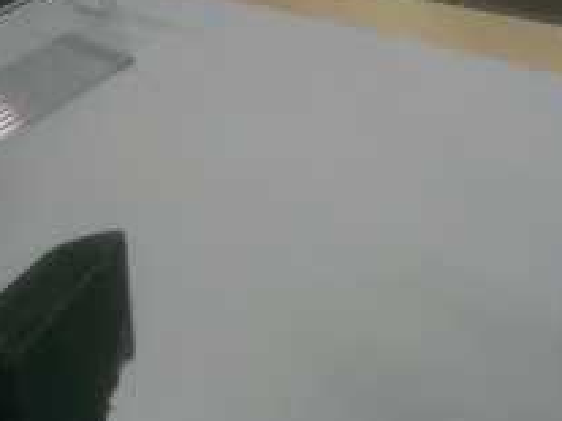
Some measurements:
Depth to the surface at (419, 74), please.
37.4 cm

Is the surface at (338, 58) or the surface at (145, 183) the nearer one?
The surface at (145, 183)

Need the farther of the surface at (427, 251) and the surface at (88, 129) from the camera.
The surface at (88, 129)

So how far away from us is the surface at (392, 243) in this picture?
27.2 cm

